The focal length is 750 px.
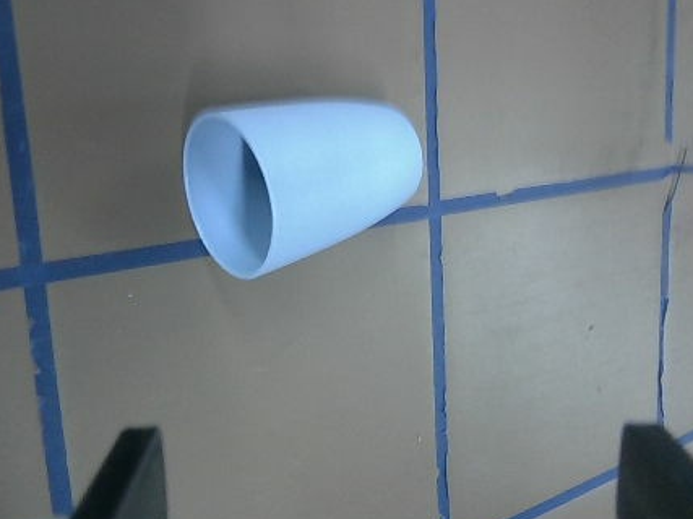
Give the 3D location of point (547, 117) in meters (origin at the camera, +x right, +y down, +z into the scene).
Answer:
(0.142, -0.100, 0.534)

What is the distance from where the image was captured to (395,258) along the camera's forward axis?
18.34 inches

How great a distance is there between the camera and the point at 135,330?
37.2cm

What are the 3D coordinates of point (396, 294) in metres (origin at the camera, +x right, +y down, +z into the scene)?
(0.031, 0.022, 0.468)

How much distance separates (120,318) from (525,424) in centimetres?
31.1

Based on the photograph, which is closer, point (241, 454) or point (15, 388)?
point (15, 388)

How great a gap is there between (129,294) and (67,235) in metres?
0.042

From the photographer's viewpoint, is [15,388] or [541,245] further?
[541,245]

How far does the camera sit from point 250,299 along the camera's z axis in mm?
408

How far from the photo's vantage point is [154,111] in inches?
14.36

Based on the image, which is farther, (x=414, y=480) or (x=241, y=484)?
(x=414, y=480)

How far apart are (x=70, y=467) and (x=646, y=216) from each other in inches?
18.40

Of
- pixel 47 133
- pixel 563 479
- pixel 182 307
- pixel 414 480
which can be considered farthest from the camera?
pixel 563 479

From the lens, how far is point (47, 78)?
33.5 centimetres

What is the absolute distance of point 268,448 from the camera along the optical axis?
423 mm

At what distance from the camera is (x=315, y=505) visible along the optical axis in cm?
44.5

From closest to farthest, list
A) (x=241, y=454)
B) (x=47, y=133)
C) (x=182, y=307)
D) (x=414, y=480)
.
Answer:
(x=47, y=133)
(x=182, y=307)
(x=241, y=454)
(x=414, y=480)

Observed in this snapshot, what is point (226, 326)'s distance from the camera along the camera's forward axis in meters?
0.401

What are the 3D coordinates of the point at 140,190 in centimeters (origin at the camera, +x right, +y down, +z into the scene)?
(-10.1, -3.4, 36.5)

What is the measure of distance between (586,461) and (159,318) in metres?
0.372

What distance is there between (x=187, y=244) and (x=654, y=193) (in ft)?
1.320

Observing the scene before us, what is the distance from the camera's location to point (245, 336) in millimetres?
408

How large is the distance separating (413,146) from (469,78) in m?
0.108
